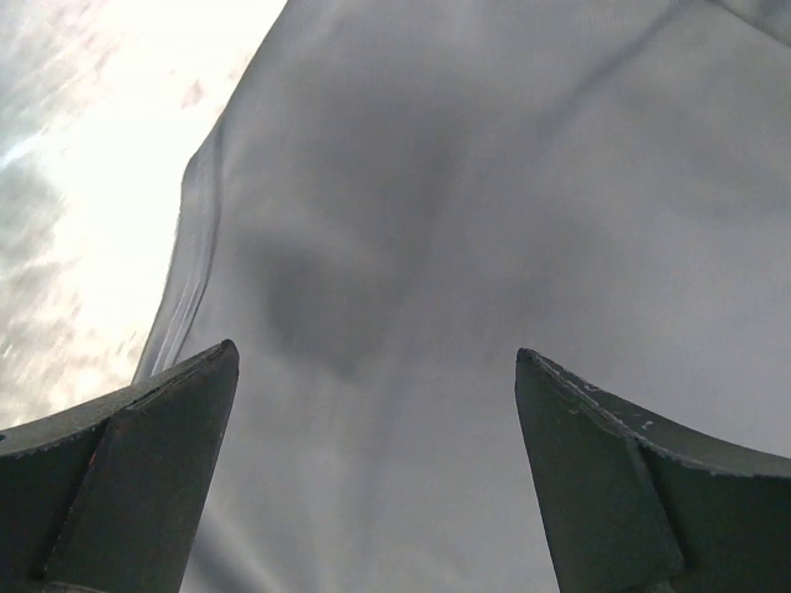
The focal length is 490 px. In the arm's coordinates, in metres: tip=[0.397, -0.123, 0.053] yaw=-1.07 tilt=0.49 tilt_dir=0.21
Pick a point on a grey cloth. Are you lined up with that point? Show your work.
Grey cloth: pixel (435, 185)
Spot straight below the gripper: (363, 305)
Offset right in the picture ≈ 0.025 m
Offset up in the picture ≈ 0.046 m
Picture right, in the arm's axes = (cos(yaw), sin(yaw)) = (cos(-1.07), sin(-1.07)) = (0.480, -0.877)
Picture up, in the arm's axes = (-sin(yaw), cos(yaw)) = (0.877, 0.480)
Move = offset right × picture right + offset up × picture up = 0.025 × (0.480, -0.877) + 0.046 × (0.877, 0.480) = (0.052, 0.000) m
New position = tip + move = (0.397, -0.123) + (0.052, 0.000) = (0.449, -0.123) m
Distance to move = √(0.052² + 0.000²) = 0.052 m
Lined up (within 0.02 m)? 0.052 ≥ 0.02, so no
